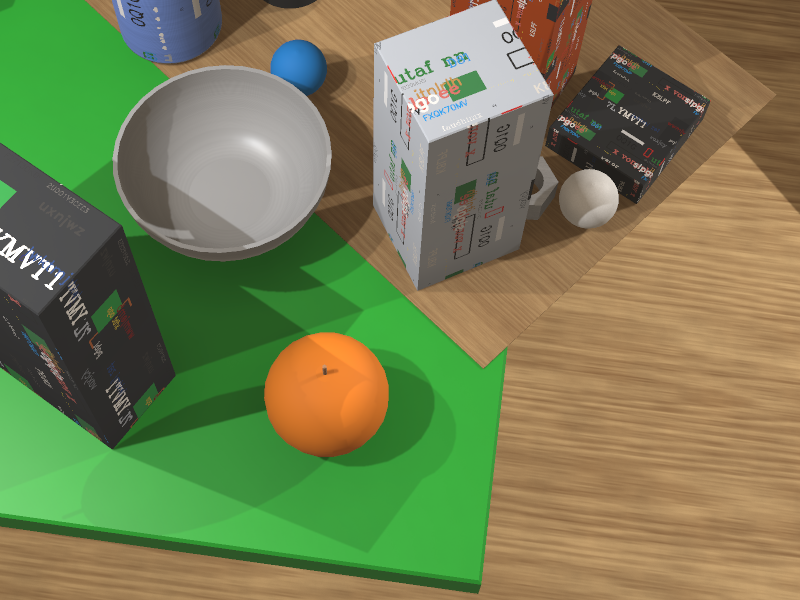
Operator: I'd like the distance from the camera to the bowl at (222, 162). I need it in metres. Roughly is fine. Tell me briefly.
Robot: Estimated at 0.91 m.
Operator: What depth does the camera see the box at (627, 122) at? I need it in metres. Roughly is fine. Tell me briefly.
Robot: Somewhere near 0.90 m.
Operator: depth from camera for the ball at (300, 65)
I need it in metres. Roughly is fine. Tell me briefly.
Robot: I'd estimate 0.90 m.
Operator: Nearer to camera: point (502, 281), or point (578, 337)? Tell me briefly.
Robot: Closer: point (502, 281)
